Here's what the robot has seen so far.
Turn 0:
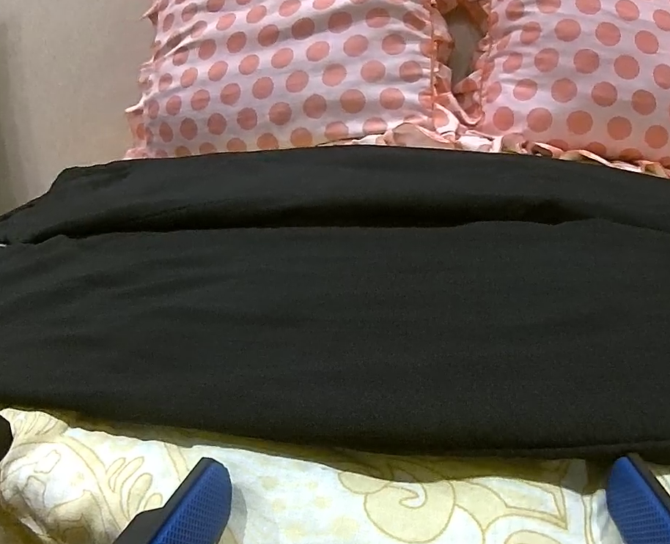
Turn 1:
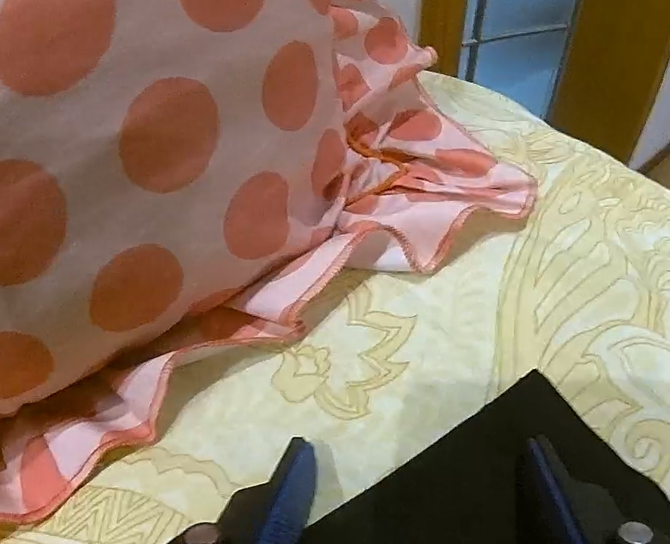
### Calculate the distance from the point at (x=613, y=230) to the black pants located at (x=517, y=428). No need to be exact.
Approx. 4 inches

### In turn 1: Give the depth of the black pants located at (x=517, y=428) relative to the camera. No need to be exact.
Approx. 5 inches

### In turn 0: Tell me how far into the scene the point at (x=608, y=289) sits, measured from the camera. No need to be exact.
Approx. 7 inches

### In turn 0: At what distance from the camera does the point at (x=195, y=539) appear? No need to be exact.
Approx. 4 inches

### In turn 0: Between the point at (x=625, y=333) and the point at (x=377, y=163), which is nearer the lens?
The point at (x=625, y=333)

